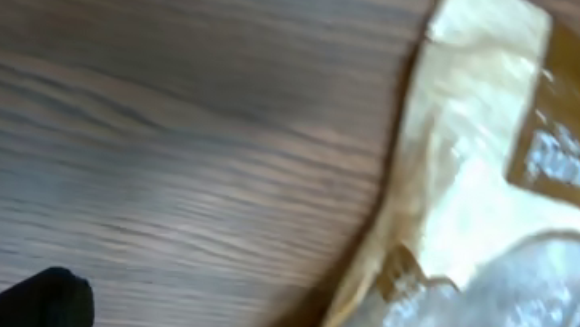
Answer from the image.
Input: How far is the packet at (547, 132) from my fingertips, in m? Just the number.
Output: 0.131
